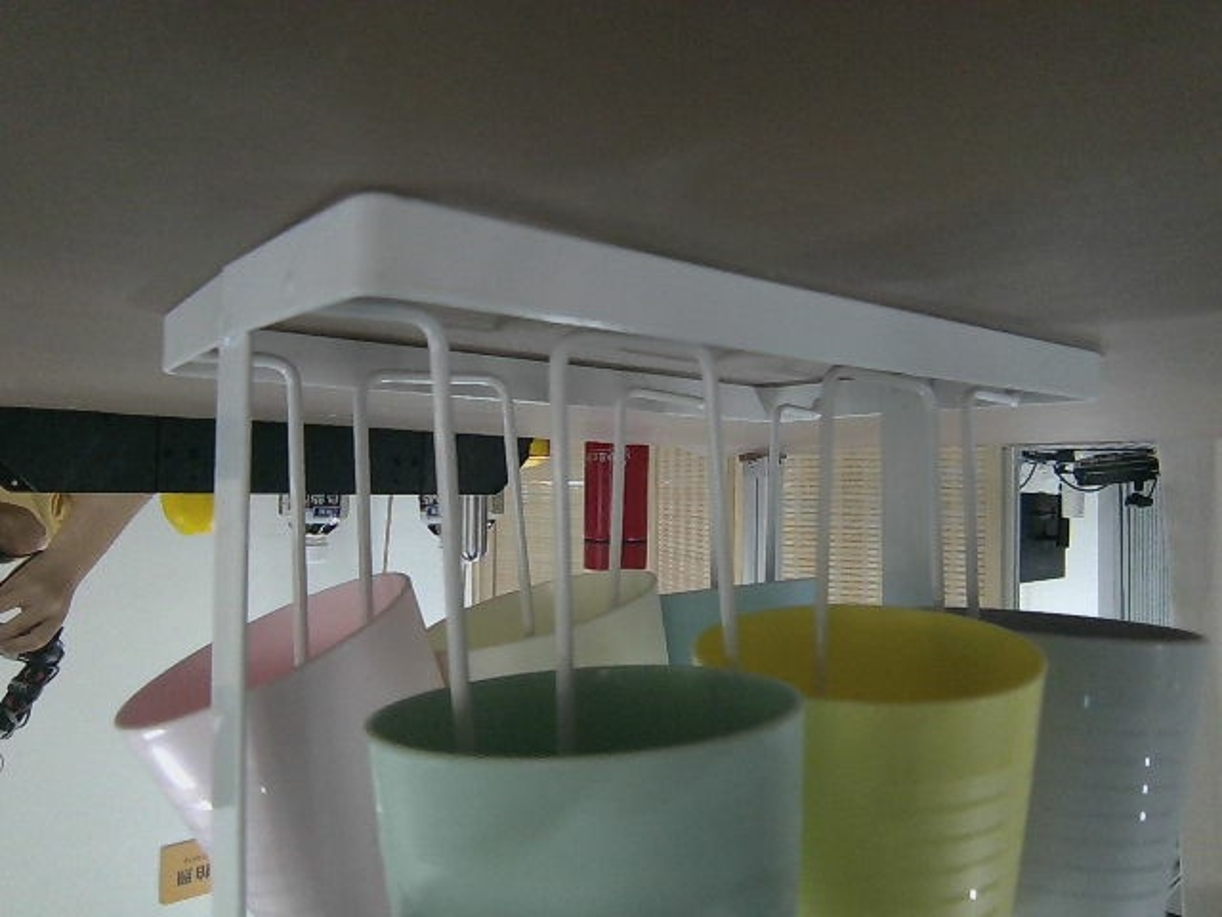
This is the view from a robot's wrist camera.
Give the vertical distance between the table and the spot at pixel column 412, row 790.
Around 3.3 in.
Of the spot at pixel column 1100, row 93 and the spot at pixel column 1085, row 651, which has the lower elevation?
The spot at pixel column 1100, row 93.
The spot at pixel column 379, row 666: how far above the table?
Around 3.2 in.
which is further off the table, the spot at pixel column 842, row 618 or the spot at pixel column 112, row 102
The spot at pixel column 842, row 618.
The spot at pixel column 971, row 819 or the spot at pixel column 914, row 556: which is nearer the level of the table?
The spot at pixel column 914, row 556.
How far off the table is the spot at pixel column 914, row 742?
Around 3.4 in.
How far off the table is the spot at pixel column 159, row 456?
Around 0.9 in.
